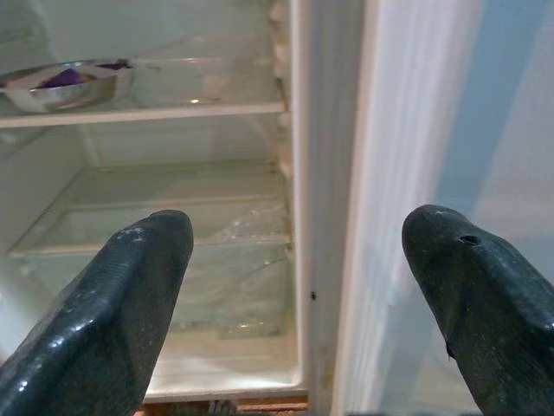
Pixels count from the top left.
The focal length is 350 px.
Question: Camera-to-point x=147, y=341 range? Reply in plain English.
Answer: Maybe 7.2cm.

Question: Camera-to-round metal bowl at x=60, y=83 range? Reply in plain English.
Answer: Maybe 37.2cm.

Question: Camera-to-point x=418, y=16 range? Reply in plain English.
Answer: Maybe 15.1cm.

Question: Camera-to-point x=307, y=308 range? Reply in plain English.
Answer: Maybe 37.0cm.

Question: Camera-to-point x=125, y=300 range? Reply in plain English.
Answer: Maybe 6.2cm.

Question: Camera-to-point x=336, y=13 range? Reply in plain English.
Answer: Maybe 20.0cm.

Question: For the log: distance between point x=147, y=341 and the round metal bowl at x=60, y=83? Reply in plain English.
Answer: Roughly 39.6cm in a straight line.

